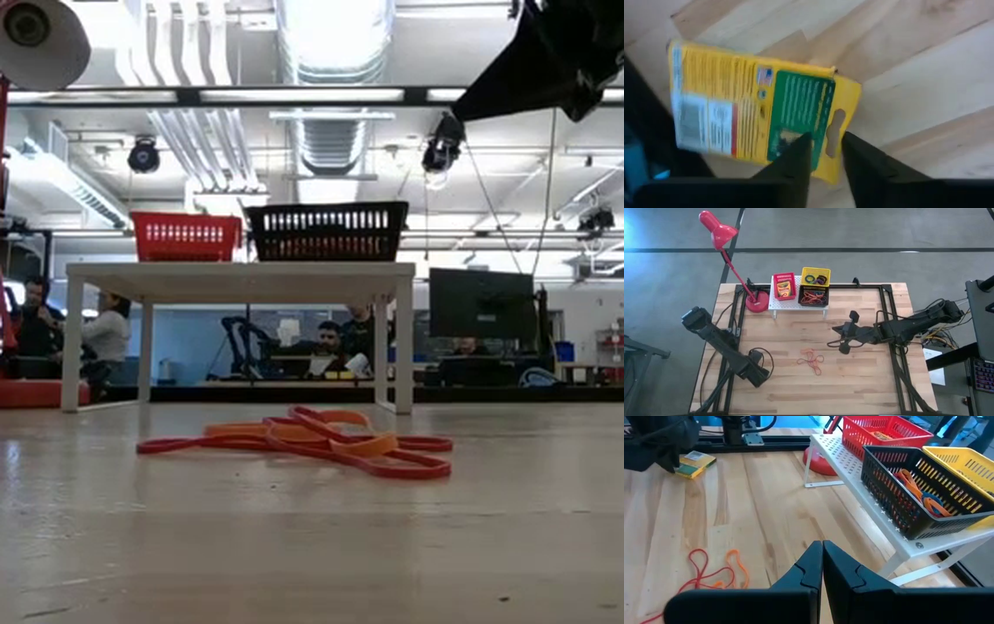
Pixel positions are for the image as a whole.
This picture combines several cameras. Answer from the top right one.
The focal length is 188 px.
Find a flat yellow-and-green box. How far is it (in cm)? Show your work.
Location: (757, 104)
Endpoints: (670, 85), (846, 129)
Span in pixels = √((846 - 670)² + (129 - 85)²) = 181 px
Real span ≈ 12.3 cm
Depth = focal length · real span / span in pixels = 188 · 12.3 / 181 = 12.8 cm
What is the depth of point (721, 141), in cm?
13.4
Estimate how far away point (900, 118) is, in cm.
11.7
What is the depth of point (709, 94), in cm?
12.4
